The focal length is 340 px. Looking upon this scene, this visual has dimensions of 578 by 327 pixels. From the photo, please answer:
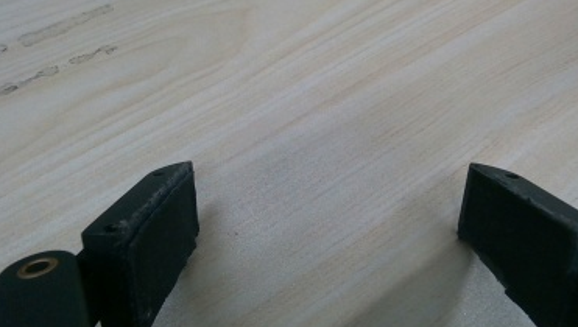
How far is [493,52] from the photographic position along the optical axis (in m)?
0.145

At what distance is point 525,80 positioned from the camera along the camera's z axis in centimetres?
13.6

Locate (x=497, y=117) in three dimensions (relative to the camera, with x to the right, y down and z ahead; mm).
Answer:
(81, -18, 128)

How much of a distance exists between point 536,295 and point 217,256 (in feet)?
0.253

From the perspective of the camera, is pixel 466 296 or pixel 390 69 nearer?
pixel 466 296

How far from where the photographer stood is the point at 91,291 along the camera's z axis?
63 mm

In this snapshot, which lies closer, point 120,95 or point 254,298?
point 254,298

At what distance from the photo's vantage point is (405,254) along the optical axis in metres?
0.107

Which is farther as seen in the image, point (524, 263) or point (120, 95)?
point (120, 95)

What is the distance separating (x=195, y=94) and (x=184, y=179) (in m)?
0.063

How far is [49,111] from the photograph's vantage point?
13.9 centimetres

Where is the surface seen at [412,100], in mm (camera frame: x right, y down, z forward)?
(49, -25, 134)

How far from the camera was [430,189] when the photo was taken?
0.381 feet

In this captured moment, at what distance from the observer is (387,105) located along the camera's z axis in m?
0.133

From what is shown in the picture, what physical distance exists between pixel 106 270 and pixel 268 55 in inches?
4.41

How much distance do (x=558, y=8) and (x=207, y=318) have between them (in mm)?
203

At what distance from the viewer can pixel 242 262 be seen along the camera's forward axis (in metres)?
0.108

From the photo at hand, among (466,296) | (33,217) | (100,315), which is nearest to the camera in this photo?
(100,315)

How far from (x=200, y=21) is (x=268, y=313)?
0.433 feet

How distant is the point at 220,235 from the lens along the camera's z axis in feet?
0.333

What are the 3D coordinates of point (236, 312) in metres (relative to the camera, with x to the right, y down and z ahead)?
(-0.016, 0.044, 0.101)

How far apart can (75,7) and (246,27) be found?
8.8 centimetres

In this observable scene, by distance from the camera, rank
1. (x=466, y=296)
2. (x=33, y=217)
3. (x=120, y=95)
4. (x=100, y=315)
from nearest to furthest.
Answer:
1. (x=100, y=315)
2. (x=466, y=296)
3. (x=33, y=217)
4. (x=120, y=95)
